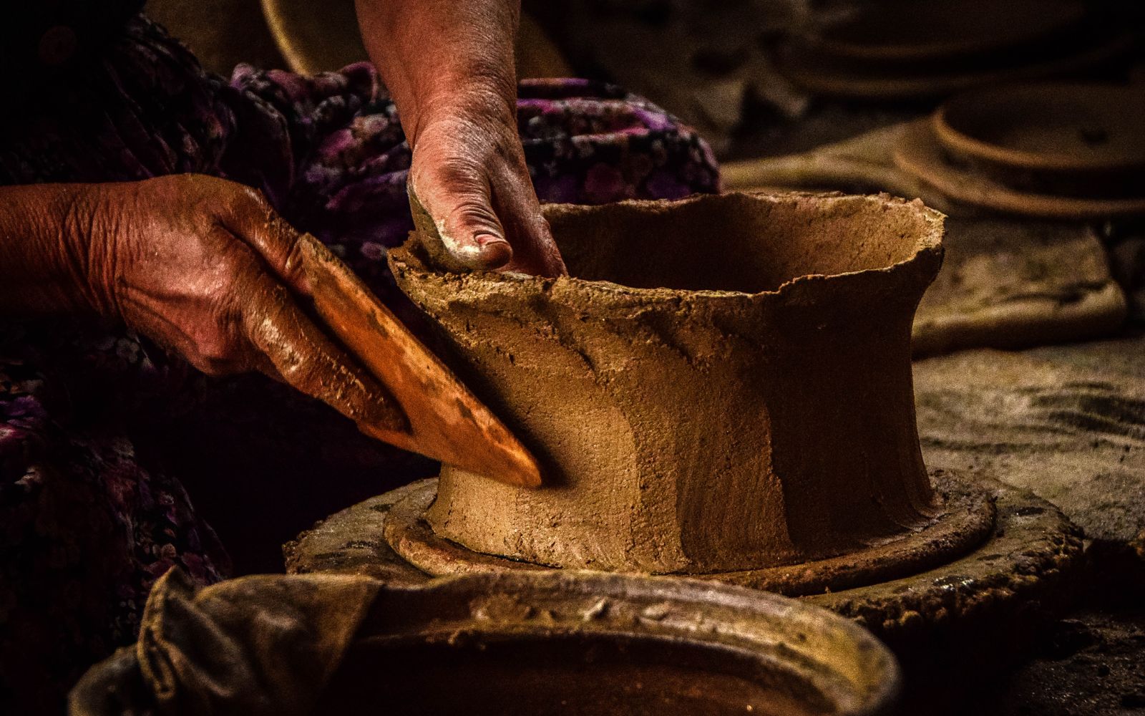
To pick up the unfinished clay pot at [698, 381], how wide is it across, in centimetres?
21.2 centimetres
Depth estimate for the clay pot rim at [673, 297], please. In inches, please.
31.6 inches
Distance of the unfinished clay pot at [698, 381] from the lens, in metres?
0.826 metres
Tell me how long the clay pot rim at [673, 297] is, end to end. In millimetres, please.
238 millimetres
